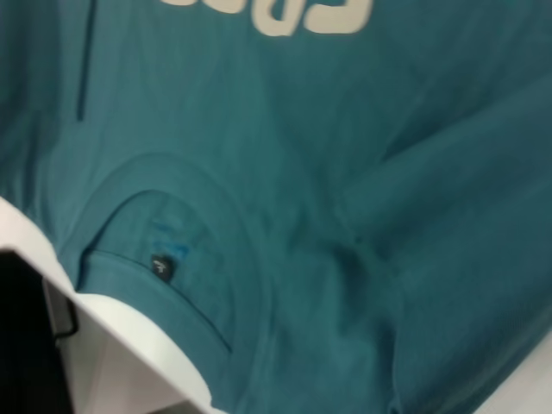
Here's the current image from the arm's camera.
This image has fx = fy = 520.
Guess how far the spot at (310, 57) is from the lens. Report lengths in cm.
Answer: Close to 26.0 cm.
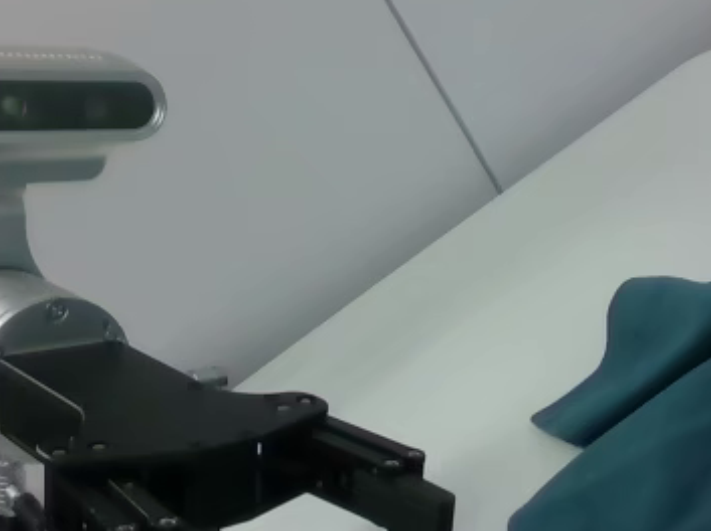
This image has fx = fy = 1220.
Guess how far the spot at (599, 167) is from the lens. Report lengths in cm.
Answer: Close to 78.4 cm.
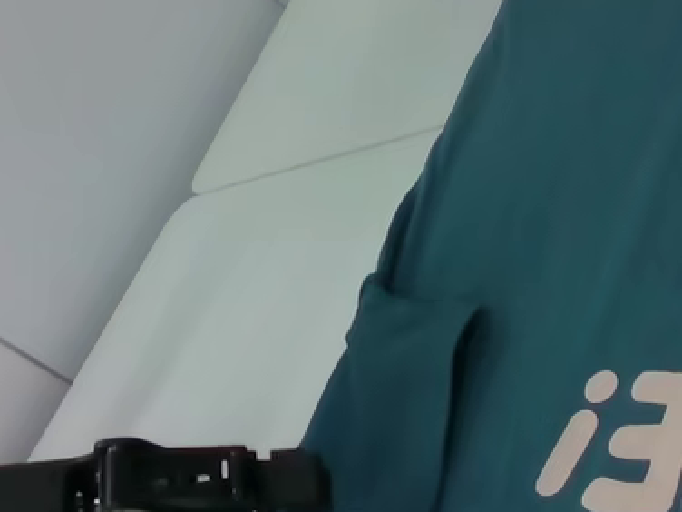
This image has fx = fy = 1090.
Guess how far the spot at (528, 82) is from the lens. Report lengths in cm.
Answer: Close to 57.0 cm.
